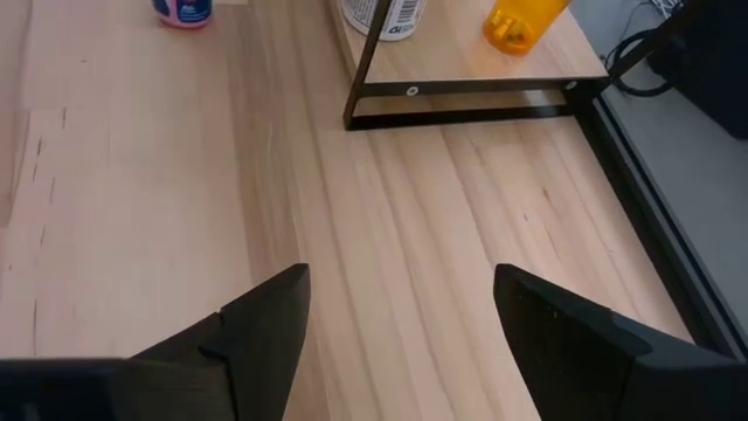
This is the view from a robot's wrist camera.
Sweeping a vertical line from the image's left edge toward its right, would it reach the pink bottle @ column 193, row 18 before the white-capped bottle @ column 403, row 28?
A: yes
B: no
A

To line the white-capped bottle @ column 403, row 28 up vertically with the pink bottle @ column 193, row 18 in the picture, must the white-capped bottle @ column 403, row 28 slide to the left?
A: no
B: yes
B

